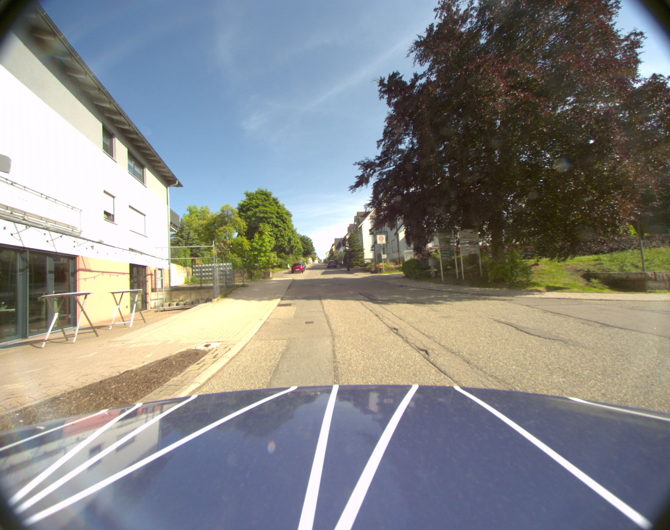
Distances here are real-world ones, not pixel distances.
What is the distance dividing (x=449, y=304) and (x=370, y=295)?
3.57m

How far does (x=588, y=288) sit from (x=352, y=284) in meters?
11.2

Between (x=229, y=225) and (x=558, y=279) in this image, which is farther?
(x=229, y=225)

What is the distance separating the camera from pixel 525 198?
9.68m

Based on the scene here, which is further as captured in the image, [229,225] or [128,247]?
[229,225]

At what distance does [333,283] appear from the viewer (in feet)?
55.4

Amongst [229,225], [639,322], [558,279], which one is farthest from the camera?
[229,225]

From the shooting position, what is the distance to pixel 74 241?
719 cm

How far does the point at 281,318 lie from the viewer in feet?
23.6

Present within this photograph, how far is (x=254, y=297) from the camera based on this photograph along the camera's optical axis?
37.6 feet

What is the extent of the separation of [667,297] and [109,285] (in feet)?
69.6

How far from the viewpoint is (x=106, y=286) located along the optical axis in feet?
31.7

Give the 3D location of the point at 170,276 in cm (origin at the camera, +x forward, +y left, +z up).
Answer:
(1625, 1144, -62)

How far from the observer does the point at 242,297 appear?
37.7 feet

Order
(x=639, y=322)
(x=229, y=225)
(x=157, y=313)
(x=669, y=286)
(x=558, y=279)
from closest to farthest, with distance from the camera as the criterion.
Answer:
(x=639, y=322)
(x=669, y=286)
(x=558, y=279)
(x=157, y=313)
(x=229, y=225)

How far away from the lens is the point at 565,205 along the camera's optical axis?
29.1 ft

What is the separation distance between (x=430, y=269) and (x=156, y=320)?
14.6 m

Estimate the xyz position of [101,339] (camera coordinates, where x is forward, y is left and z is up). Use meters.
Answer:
(6.27, 6.26, -1.92)

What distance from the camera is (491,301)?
8.62 meters

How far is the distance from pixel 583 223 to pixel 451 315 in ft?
22.9

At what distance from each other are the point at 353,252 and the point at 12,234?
3737 cm

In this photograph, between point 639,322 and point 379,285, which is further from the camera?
point 379,285

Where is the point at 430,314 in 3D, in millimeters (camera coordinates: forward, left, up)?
(6967, -2780, -1388)
